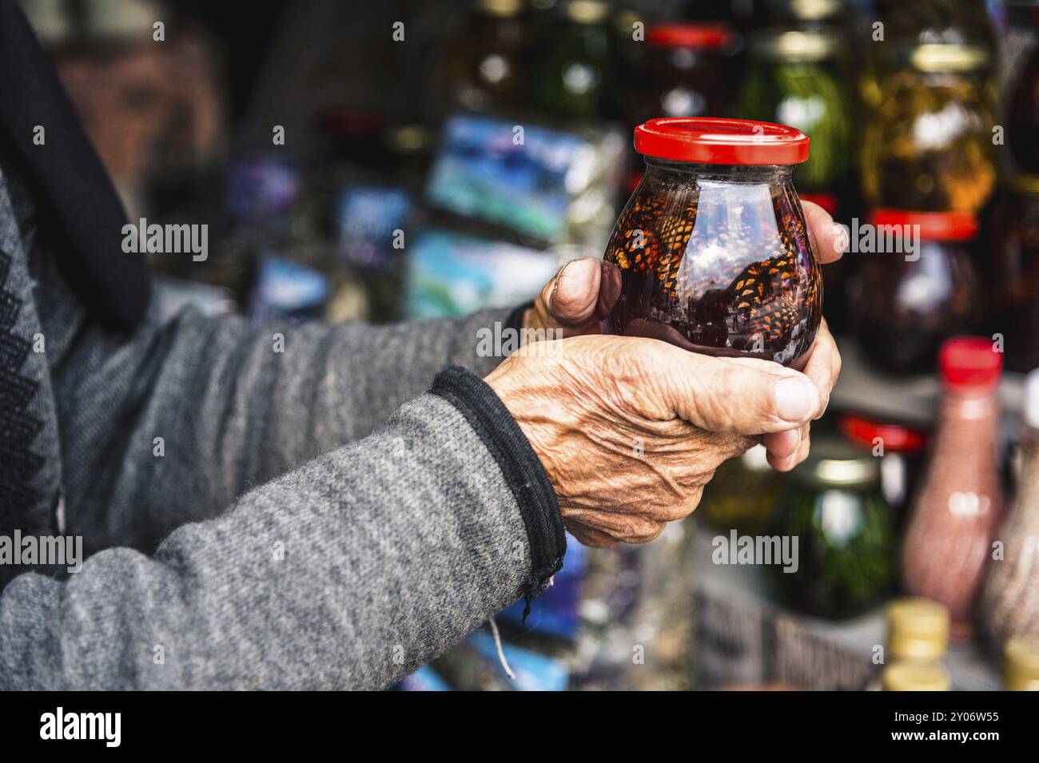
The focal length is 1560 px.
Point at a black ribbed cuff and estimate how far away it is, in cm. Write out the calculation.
Location: (512, 471)
Edges: (456, 366), (558, 569)
Apparent size = sqrt((558 - 456)**2 + (569 - 366)**2) = 227 px
Physical size ~ 8.8 cm
Depth = focal length * physical size / apparent size = 1560 * 8.8 / 227 = 60.5 cm
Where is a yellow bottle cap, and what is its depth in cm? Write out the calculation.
Location: (917, 629)
Edges: (887, 617), (948, 641)
Apparent size = sqrt((948 - 887)**2 + (641 - 617)**2) = 66 px
Physical size ~ 3.6 cm
Depth = focal length * physical size / apparent size = 1560 * 3.6 / 66 = 85.1 cm
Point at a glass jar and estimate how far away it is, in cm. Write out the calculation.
Location: (958, 486)
Edges: (952, 633), (977, 336)
Apparent size = sqrt((977 - 952)**2 + (633 - 336)**2) = 298 px
Physical size ~ 17.8 cm
Depth = focal length * physical size / apparent size = 1560 * 17.8 / 298 = 93.2 cm
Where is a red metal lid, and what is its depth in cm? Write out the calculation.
Location: (720, 141)
Edges: (634, 137), (807, 145)
Apparent size = sqrt((807 - 634)**2 + (145 - 137)**2) = 173 px
Physical size ~ 6.6 cm
Depth = focal length * physical size / apparent size = 1560 * 6.6 / 173 = 59.5 cm
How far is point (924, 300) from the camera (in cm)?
97.0
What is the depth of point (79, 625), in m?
0.575
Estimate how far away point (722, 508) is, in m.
1.088
